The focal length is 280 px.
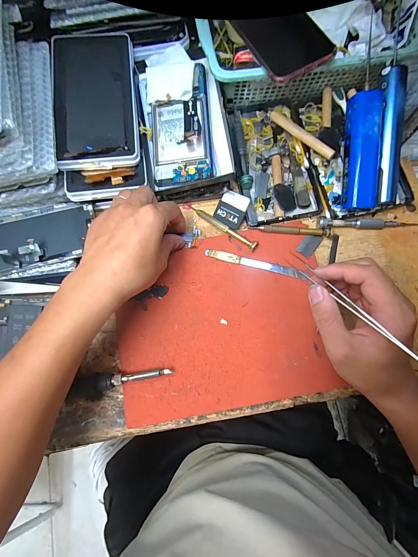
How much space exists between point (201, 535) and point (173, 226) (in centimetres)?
34.1

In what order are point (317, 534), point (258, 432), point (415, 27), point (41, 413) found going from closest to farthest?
point (41, 413) → point (317, 534) → point (415, 27) → point (258, 432)

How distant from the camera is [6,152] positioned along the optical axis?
0.926 feet

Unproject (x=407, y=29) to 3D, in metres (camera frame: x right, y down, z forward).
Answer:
(0.238, -0.300, 0.332)

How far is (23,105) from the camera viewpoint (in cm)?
29.4

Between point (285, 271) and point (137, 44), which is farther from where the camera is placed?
point (137, 44)

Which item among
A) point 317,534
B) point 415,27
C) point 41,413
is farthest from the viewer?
point 415,27

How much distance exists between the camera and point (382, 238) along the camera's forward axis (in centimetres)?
34.9

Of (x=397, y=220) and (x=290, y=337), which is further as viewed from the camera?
(x=397, y=220)

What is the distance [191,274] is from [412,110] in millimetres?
318

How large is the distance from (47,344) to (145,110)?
0.297m

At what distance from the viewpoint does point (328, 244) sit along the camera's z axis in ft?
1.146

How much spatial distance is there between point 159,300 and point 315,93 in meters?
0.347

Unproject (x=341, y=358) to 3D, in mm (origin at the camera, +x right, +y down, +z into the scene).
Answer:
(115, 69, 239)

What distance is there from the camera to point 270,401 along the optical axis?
1.020 feet

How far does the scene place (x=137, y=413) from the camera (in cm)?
30.7

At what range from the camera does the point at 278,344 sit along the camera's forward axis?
32.1 cm

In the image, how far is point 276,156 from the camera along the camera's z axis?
14.25 inches

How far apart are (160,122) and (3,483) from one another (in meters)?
0.374

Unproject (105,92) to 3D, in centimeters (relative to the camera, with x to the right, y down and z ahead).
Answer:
(-13.0, -23.3, 34.5)

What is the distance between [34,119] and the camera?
0.986ft

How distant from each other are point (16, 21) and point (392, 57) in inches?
17.00

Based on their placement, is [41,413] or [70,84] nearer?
[41,413]
